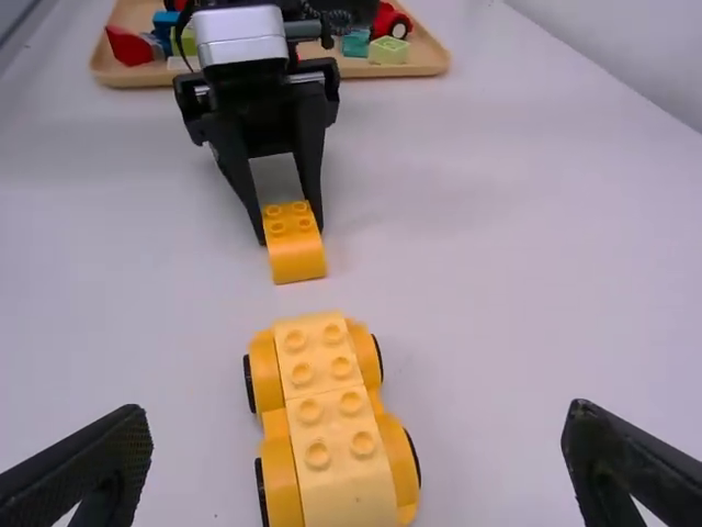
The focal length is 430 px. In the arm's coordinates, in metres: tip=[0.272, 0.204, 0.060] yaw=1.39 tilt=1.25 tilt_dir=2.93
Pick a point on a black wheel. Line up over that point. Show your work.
Black wheel: at (247, 361)
Spot straight below the gripper: (341, 516)
Offset right in the image ≈ -0.043 m
Offset up in the image ≈ 0.065 m
Image right, in the arm's axes = (cos(yaw), sin(yaw)) = (cos(1.39), sin(1.39)) = (0.180, 0.984)
Image up, in the arm's axes = (-sin(yaw), cos(yaw)) = (-0.984, 0.180)
Move = offset right * image right + offset up * image up = -0.043 * (0.180, 0.984) + 0.065 * (-0.984, 0.180) = (-0.072, -0.031) m
New position = tip + move = (0.272, 0.204) + (-0.072, -0.031) = (0.200, 0.173) m
Distance to move = sqrt((-0.072)^2 + (-0.031)^2) = 0.078 m
Lined up before moving (within 0.02 m)? 0.078 >= 0.02, so no
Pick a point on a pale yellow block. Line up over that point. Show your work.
Pale yellow block: at (342, 466)
Spot straight below the gripper: (341, 516)
Offset right in the image ≈ -0.001 m
Offset up in the image ≈ 0.014 m
Image right, in the arm's axes = (cos(yaw), sin(yaw)) = (cos(1.39), sin(1.39)) = (0.180, 0.984)
Image up, in the arm's axes = (-sin(yaw), cos(yaw)) = (-0.984, 0.180)
Move = offset right * image right + offset up * image up = -0.001 * (0.180, 0.984) + 0.014 * (-0.984, 0.180) = (-0.014, 0.002) m
New position = tip + move = (0.272, 0.204) + (-0.014, 0.002) = (0.258, 0.206) m
Distance to move = sqrt((-0.014)^2 + 0.002^2) = 0.014 m
Lined up before moving (within 0.02 m)? 0.014 < 0.02, so yes
